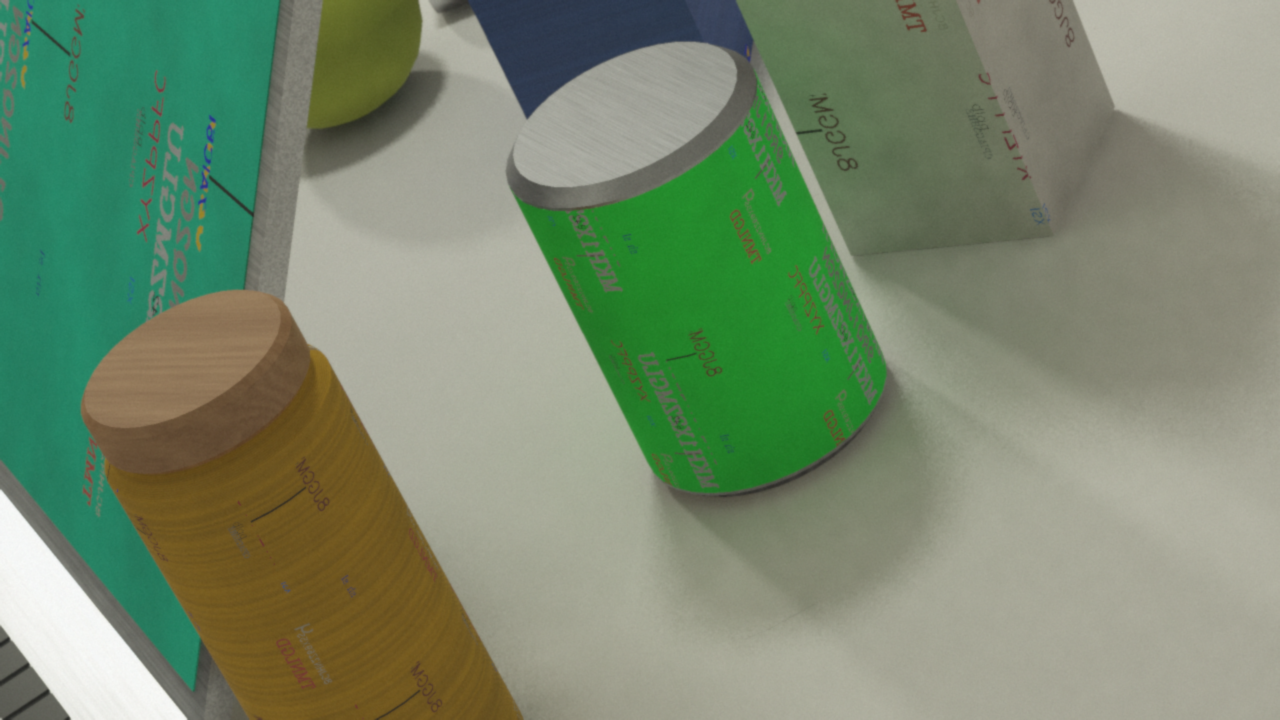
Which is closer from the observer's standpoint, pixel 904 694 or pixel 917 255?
pixel 904 694

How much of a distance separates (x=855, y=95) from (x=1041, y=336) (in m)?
0.092

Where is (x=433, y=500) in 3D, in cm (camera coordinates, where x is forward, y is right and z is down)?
(116.0, -6.1, 4.2)

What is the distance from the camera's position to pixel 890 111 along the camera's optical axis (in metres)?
1.133

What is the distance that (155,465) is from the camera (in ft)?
3.135

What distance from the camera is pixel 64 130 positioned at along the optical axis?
118.3 cm

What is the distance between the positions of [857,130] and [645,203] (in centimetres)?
12.3

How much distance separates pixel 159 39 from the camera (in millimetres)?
1110

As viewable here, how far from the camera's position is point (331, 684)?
0.988 m

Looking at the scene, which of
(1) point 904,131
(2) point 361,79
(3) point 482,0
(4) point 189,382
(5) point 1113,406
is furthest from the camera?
(2) point 361,79

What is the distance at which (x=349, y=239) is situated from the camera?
131.0 centimetres

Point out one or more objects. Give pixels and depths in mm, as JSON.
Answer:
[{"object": "jar", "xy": [282, 521], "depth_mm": 963}]

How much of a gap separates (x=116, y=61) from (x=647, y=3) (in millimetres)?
188

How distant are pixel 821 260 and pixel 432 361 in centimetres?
18.8

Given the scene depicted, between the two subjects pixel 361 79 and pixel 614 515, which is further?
pixel 361 79

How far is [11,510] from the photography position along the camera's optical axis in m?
1.229

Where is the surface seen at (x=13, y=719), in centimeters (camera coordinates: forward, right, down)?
(113.0, -18.1, 10.4)

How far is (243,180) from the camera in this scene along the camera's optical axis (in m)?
1.054
